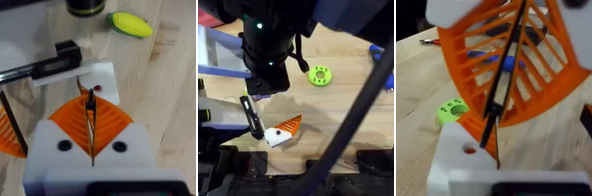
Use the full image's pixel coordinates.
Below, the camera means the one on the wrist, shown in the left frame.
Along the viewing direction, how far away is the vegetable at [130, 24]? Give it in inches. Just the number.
13.6
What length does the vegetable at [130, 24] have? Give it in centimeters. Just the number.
8.8
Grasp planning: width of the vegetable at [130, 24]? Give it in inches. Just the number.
1.4
